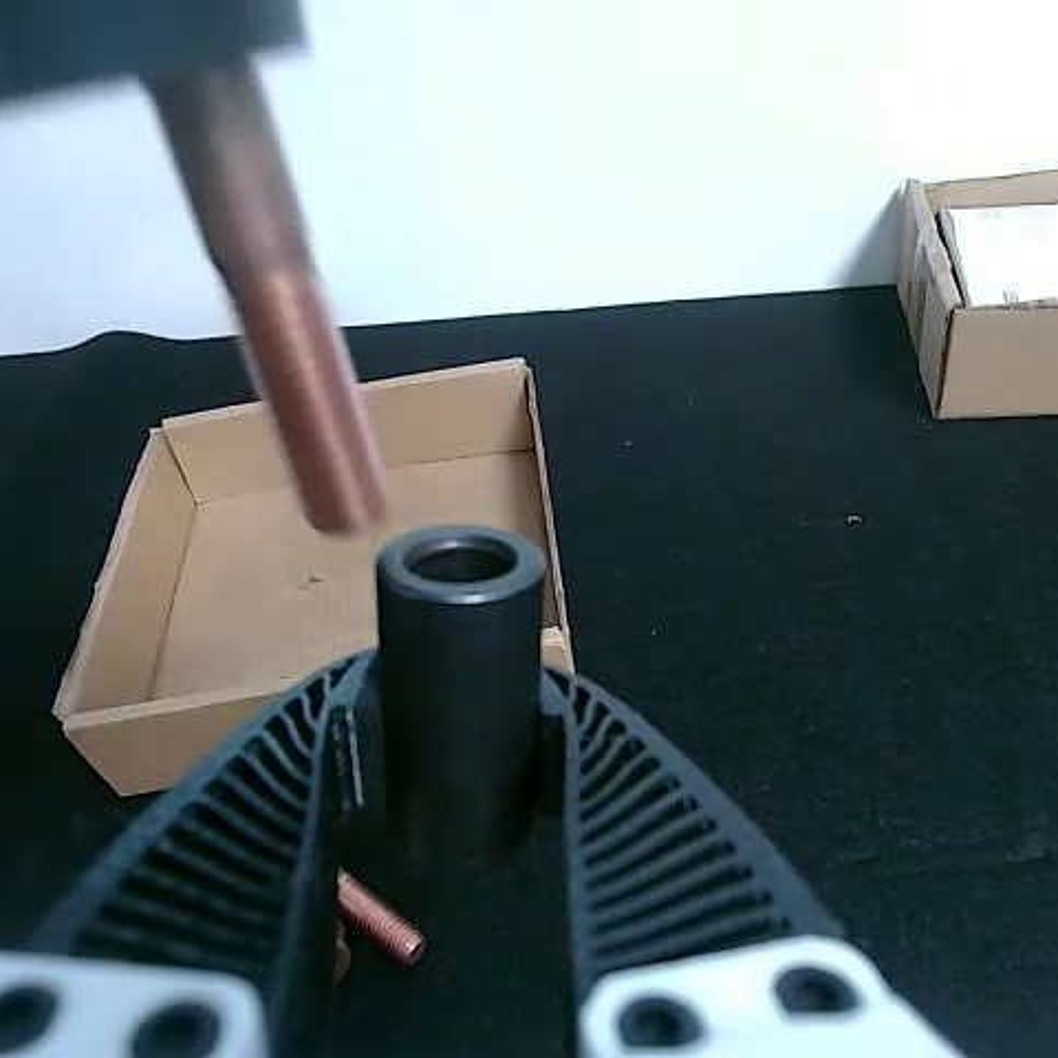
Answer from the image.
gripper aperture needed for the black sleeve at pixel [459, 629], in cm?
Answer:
Something like 1.8 centimetres.
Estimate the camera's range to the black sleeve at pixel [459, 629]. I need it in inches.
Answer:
It's roughly 4.3 inches from the lens.
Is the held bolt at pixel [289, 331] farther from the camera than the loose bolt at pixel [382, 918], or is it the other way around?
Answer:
I think the loose bolt.
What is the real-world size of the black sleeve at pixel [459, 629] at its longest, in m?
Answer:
My estimate is 0.040 metres.
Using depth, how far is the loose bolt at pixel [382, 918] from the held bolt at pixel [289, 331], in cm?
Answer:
Just about 22.6 centimetres.
